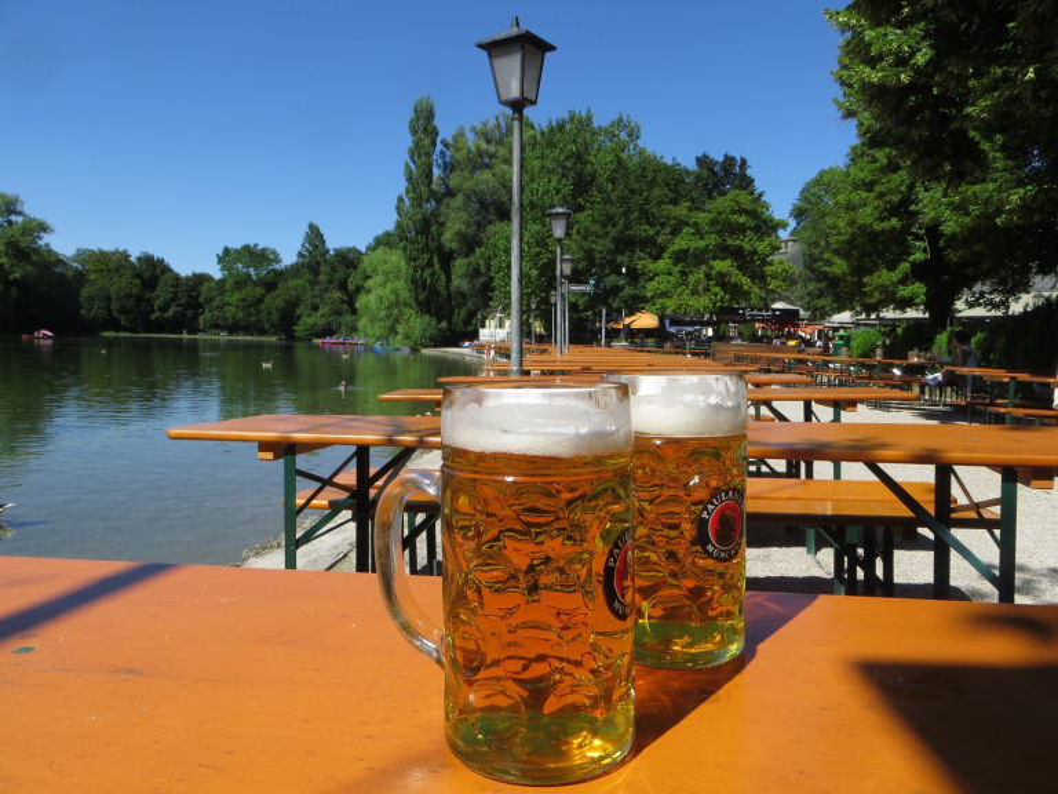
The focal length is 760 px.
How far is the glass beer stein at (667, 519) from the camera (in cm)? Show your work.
Edge pixels: (675, 370), (675, 668)
Real size ≈ 27.7 cm
Size in the image = 668 - 370 = 298 px
Distance = focal length × real size / size in the image = 760 × 27.7 / 298 = 70.6 cm
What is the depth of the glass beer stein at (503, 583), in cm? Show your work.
Edge pixels: (516, 383), (513, 783)
Real size ≈ 28.9 cm
Size in the image = √((516 - 513)² + (783 - 383)²) = 400 px
Distance = focal length × real size / size in the image = 760 × 28.9 / 400 = 54.9 cm
